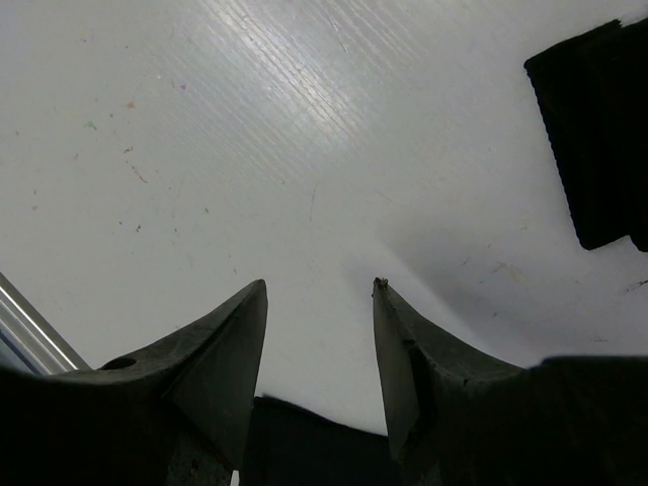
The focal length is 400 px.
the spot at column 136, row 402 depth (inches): 2.1
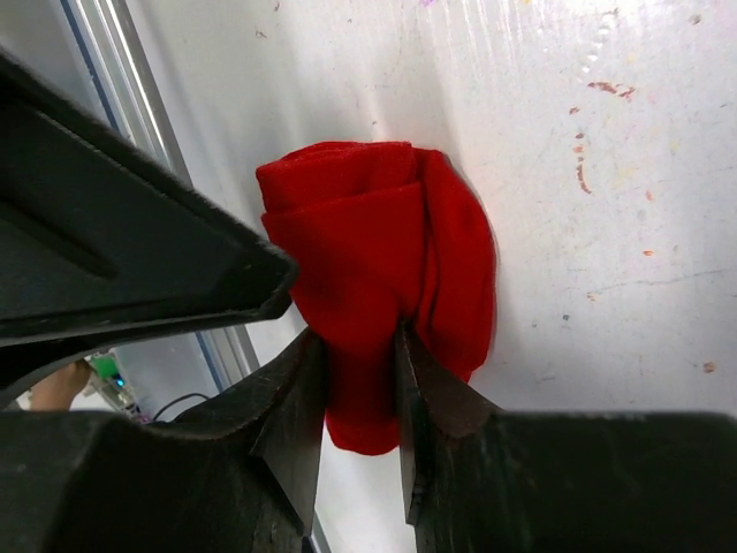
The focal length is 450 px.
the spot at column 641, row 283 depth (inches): 4.0
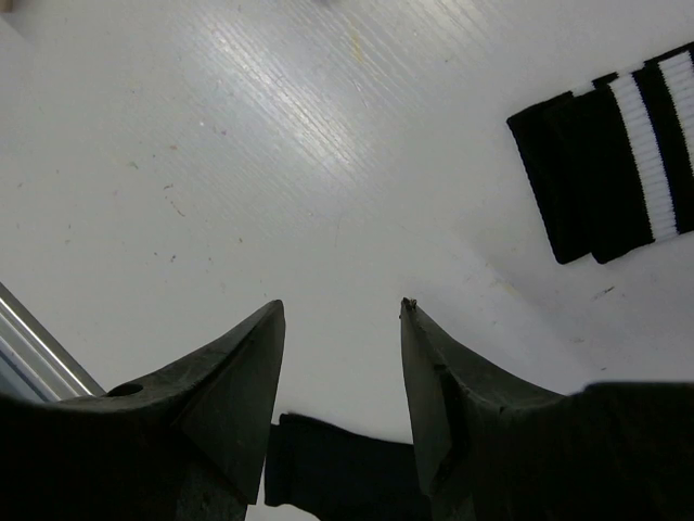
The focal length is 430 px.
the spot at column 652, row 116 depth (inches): 6.8
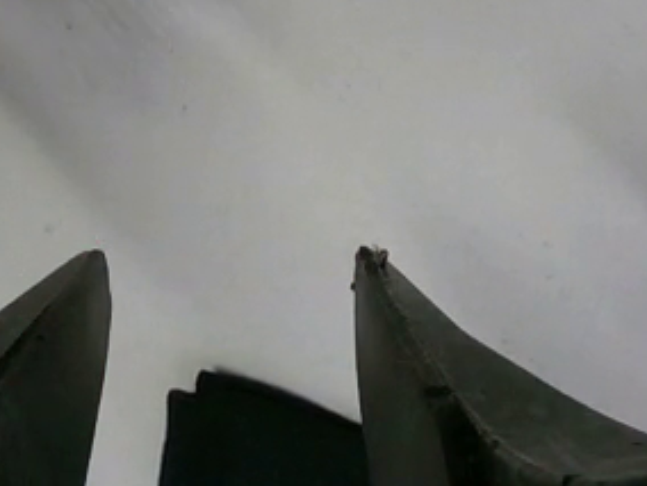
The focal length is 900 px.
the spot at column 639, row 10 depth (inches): 8.2
